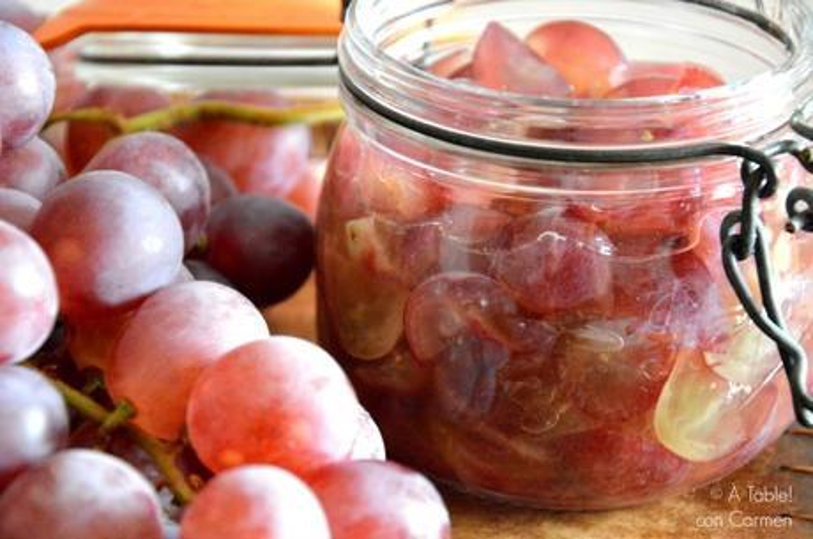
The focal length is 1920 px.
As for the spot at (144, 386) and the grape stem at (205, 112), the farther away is the grape stem at (205, 112).
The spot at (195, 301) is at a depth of 24.1cm.
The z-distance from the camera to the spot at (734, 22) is 30.3cm.
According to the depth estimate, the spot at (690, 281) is 25.7cm from the camera.
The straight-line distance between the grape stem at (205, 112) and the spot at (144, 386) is 10.3cm.
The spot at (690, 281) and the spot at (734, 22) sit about 6.3cm from each other.
